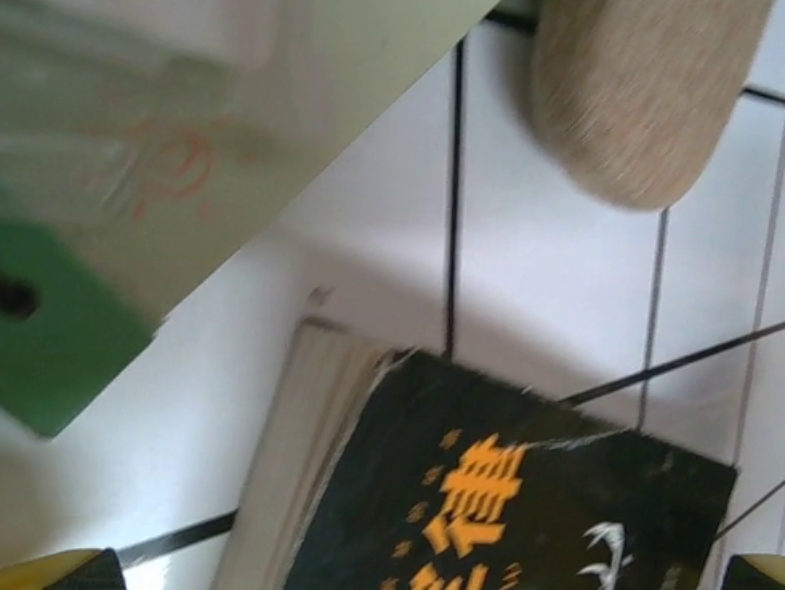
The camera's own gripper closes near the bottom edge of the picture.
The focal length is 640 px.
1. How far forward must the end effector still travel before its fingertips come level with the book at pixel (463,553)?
38 mm.
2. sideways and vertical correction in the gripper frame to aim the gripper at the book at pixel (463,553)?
Right 10 mm, down 31 mm.
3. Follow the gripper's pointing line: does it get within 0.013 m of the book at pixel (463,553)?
No.
